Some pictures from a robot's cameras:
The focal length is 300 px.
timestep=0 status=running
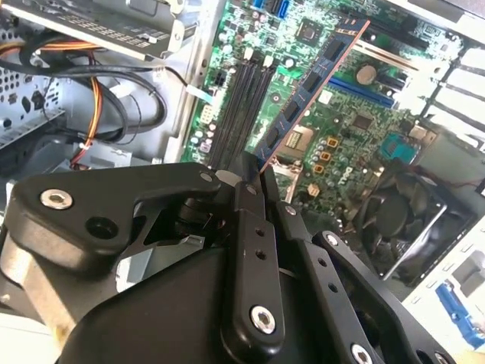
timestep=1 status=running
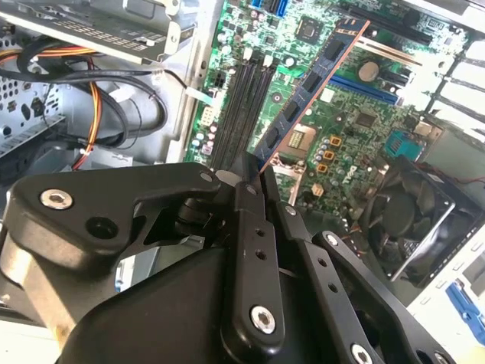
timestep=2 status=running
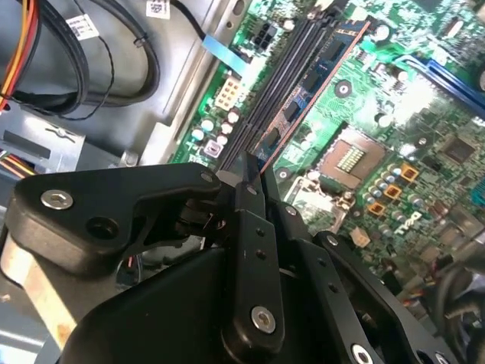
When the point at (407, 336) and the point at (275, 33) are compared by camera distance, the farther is the point at (275, 33).
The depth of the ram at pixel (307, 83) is 14.8 cm.
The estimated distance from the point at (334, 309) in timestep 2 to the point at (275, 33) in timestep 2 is 15.6 cm.
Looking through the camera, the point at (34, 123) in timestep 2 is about 17.0 cm away.
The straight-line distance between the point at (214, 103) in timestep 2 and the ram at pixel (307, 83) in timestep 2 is 7.5 cm.
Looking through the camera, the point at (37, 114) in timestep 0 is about 31.1 cm away.
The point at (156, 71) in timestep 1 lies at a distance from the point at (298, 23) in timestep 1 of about 15.1 cm.
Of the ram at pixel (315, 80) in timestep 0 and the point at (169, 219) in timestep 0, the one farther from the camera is the ram at pixel (315, 80) in timestep 0.
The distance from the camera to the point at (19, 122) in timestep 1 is 27.9 cm.
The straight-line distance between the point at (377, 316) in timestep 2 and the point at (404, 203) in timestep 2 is 18.4 cm.
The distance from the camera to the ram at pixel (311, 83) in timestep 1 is 14.2 cm.
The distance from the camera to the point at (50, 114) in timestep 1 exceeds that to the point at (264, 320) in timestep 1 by 26.7 cm.
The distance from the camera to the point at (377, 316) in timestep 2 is 9.2 cm.
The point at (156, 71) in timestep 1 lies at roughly 31.6 cm from the camera.
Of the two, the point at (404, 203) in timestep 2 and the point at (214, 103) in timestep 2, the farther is the point at (404, 203) in timestep 2.
